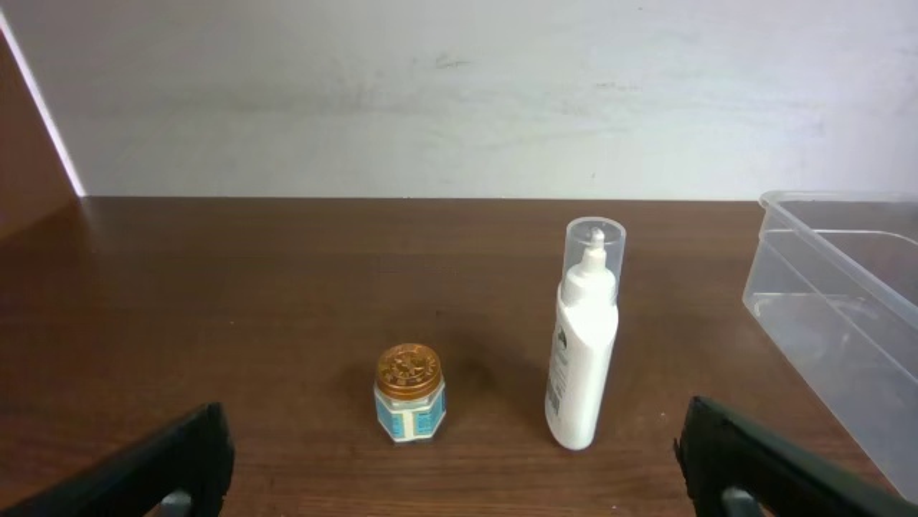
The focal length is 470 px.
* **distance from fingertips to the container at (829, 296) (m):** 0.331
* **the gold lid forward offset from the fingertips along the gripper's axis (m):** 0.145
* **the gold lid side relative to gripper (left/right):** left
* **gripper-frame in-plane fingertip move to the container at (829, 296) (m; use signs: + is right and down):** (0.250, 0.087)
